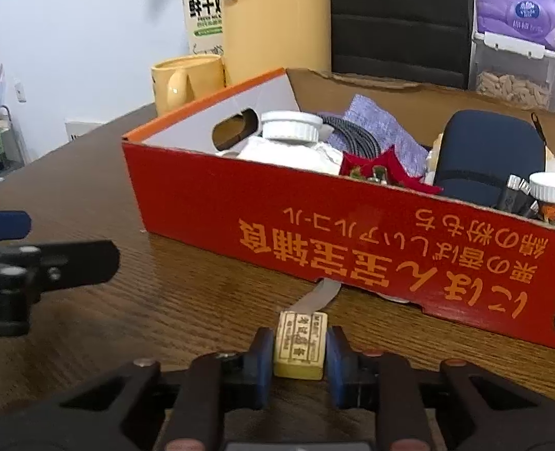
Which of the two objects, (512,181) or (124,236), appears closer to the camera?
(512,181)

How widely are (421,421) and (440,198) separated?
10.4cm

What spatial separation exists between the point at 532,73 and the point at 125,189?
470 mm

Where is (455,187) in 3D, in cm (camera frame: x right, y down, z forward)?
(9.9, -2.2, 19.7)

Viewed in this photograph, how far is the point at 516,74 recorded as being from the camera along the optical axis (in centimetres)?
37.9

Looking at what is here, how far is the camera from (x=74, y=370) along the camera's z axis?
166 millimetres

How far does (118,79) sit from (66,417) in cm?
107.1

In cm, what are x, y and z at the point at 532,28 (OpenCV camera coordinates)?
(29.3, -23.8, 33.2)

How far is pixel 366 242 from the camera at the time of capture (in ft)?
0.573

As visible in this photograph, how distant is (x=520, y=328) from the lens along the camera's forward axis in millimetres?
157

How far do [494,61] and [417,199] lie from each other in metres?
0.374

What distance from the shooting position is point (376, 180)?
0.518ft

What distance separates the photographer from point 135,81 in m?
0.915

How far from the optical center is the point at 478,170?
19.7cm

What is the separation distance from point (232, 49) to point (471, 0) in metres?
0.312

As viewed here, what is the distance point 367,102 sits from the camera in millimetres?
294

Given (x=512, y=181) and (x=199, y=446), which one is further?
(x=512, y=181)

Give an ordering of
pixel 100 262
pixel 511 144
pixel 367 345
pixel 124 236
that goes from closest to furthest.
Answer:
1. pixel 100 262
2. pixel 367 345
3. pixel 511 144
4. pixel 124 236

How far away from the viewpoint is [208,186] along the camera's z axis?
205 millimetres

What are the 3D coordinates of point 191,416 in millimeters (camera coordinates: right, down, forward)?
(-17, 36, 65)

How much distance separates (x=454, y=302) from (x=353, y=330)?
5.2 cm

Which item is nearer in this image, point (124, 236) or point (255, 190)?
point (255, 190)

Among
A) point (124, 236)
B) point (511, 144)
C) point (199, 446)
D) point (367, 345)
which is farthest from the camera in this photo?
point (124, 236)
